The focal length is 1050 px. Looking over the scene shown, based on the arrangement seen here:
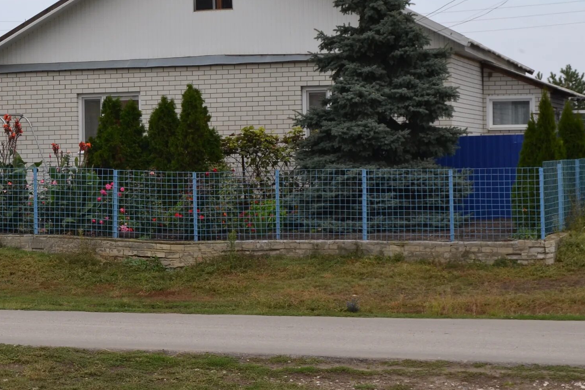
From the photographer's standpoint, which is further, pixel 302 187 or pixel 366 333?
pixel 302 187

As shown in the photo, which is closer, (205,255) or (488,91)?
(205,255)

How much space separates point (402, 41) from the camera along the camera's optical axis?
17.9 metres

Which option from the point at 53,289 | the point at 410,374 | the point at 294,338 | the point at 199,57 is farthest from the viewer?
the point at 199,57

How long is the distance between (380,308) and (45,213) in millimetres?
6884

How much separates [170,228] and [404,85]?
15.0 ft

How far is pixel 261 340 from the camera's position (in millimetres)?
11132

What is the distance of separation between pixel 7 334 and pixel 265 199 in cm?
667

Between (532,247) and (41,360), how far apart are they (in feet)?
28.7

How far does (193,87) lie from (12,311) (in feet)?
24.7

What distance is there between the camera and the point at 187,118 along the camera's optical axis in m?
18.0

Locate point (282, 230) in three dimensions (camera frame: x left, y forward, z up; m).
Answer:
(0.17, 17.04, -0.58)

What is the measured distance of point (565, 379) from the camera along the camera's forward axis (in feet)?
30.4

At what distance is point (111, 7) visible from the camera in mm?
21755

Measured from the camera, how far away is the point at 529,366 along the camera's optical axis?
9.69 metres

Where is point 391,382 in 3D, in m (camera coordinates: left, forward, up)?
(-0.84, 9.21, -1.61)

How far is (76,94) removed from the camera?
21771 mm

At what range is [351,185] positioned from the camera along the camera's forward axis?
16.9 metres

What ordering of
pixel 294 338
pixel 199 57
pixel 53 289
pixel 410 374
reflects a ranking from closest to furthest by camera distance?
pixel 410 374
pixel 294 338
pixel 53 289
pixel 199 57

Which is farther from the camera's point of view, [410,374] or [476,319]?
[476,319]

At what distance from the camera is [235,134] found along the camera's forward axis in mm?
20715

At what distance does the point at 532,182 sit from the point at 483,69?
792 centimetres

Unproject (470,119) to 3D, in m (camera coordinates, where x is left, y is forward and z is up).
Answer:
(-3.85, 23.31, 1.65)
